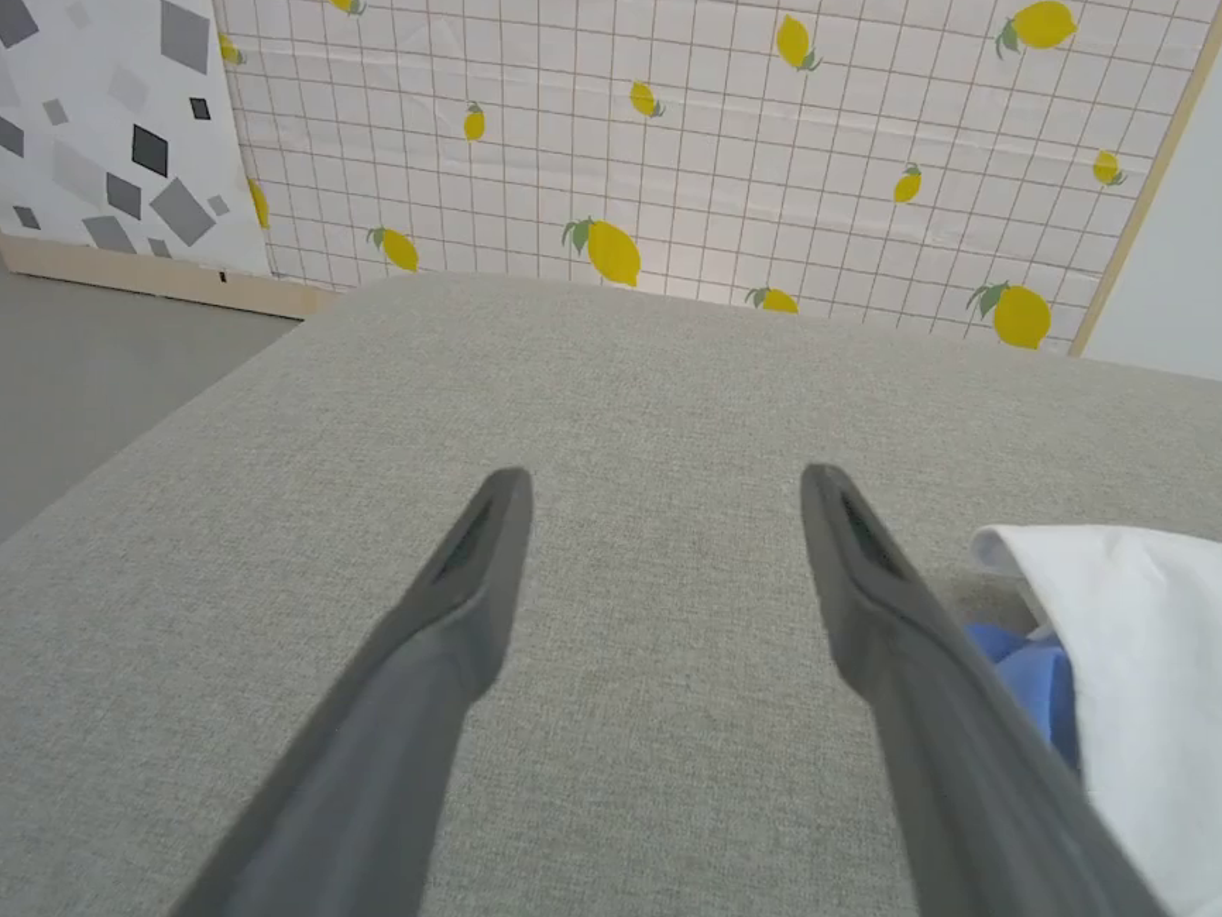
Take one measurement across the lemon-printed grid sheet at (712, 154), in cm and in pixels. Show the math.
True size ≈ 126.7 cm
Edges: (246, 154), (1157, 154)
Size in pixels = 1157 - 246 = 911 px
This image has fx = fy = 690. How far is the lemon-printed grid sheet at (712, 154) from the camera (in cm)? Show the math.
Distance = focal length × true size / size in pixels = 690 × 126.7 / 911 = 96.0 cm
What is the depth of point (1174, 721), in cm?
19.8
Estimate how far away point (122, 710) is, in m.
0.224
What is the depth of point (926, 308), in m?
1.001
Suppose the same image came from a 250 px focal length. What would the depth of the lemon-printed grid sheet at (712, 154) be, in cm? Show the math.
Distance = focal length × true size / size in pixels = 250 × 126.7 / 911 = 34.8 cm
